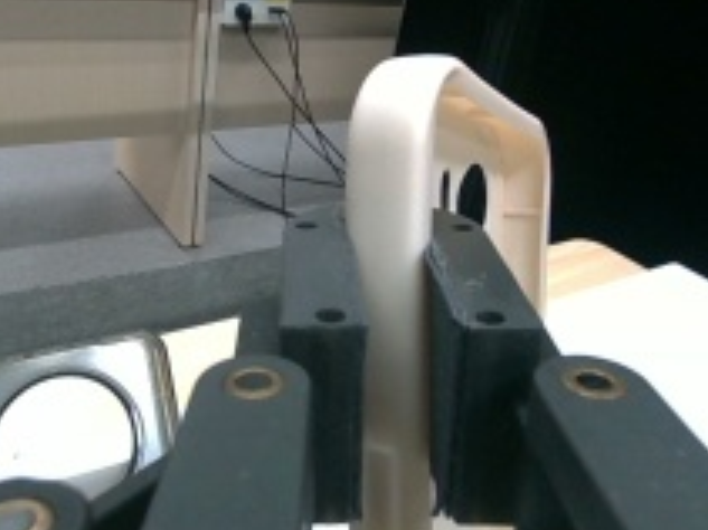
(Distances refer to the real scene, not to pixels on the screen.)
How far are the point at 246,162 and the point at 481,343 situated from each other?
2.305 meters

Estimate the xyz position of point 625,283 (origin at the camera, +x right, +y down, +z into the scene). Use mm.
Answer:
(239, 16, 656)

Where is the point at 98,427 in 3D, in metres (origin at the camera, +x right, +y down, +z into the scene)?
(-0.090, 0.057, 0.255)

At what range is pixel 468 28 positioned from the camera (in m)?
1.475

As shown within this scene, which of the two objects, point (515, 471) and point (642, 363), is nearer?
point (515, 471)

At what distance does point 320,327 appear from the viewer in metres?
0.079

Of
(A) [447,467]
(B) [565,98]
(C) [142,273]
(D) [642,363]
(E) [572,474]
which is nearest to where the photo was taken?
(E) [572,474]

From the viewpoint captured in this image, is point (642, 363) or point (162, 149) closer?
point (642, 363)

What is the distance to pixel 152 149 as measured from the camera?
1.940 metres

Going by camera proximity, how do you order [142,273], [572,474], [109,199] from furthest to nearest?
1. [109,199]
2. [142,273]
3. [572,474]

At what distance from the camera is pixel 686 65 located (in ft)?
4.098

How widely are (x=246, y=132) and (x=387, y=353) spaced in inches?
94.93

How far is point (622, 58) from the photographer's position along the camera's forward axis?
1335 mm

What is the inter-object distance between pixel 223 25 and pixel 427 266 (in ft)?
5.354

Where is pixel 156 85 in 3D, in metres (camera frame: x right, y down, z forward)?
(-0.453, -0.411, 1.624)

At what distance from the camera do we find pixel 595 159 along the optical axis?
4.659 feet

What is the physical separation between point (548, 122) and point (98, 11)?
960 mm

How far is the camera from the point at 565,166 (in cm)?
147.7

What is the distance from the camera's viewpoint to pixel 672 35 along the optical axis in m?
1.255

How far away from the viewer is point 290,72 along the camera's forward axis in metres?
1.719

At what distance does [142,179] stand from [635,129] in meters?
1.321

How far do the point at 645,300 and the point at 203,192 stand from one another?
4.502 ft

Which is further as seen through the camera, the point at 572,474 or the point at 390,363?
the point at 390,363
